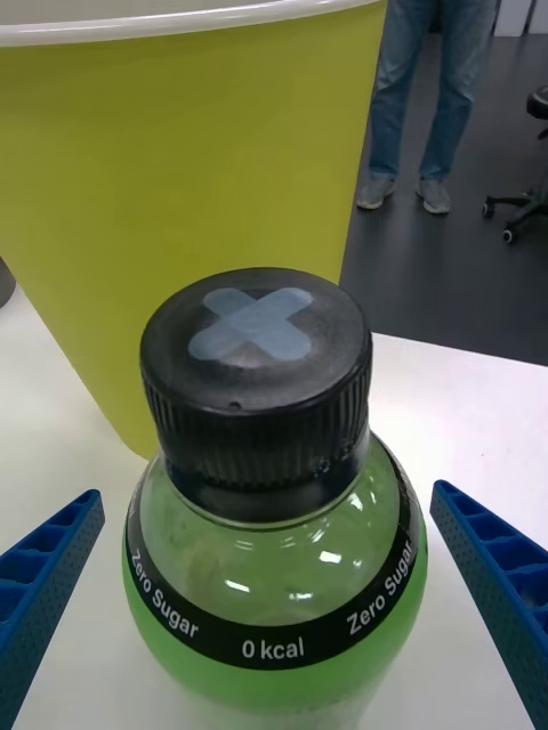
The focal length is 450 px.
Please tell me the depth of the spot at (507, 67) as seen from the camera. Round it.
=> The range from the camera to the spot at (507, 67) is 3.8 m.
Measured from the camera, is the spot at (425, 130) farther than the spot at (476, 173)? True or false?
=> true
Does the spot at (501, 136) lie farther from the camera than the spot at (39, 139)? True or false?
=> true
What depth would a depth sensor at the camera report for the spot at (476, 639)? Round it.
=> The scene depth at the spot at (476, 639) is 0.2 m.
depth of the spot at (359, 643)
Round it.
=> The camera sees the spot at (359, 643) at a depth of 0.1 m.
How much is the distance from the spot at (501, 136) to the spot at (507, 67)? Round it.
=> The vector from the spot at (501, 136) to the spot at (507, 67) has a length of 1.8 m.
